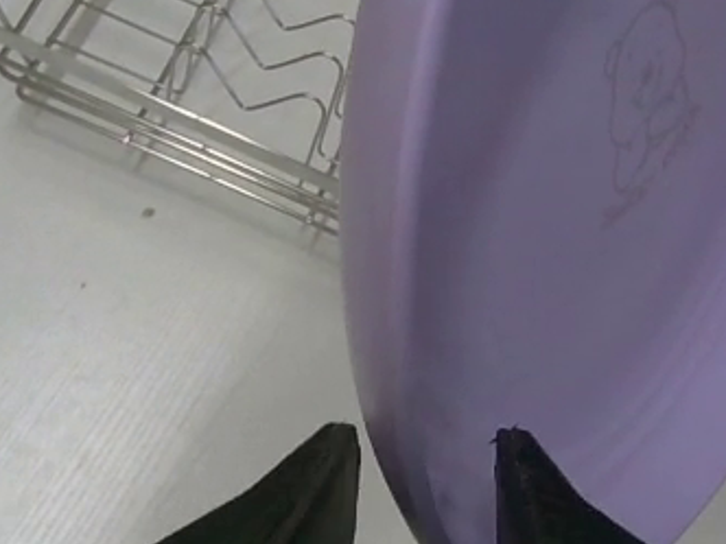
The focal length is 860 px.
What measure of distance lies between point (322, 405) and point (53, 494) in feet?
0.477

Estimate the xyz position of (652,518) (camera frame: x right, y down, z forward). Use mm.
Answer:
(74, 63, 208)

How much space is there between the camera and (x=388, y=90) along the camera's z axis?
0.334 feet

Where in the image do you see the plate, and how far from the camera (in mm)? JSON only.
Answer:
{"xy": [646, 147], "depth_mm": 189}

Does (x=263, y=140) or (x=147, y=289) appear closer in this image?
(x=147, y=289)

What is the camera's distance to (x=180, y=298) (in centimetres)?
49.3

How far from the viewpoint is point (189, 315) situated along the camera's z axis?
490mm

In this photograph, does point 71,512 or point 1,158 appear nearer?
point 71,512

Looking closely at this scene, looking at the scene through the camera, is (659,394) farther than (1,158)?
No

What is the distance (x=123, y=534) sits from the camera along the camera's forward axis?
44.2 centimetres

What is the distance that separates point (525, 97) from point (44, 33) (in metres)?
0.451

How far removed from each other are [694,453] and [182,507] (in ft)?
1.010

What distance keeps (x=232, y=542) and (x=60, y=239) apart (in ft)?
1.413

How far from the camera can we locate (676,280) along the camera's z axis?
0.710 ft

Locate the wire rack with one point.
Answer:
[189,16]

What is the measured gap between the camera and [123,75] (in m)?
0.535

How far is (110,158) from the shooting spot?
51.5cm

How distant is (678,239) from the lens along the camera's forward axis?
0.213m

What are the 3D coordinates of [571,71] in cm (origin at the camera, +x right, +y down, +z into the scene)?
(3.9, -3.7, 15.9)
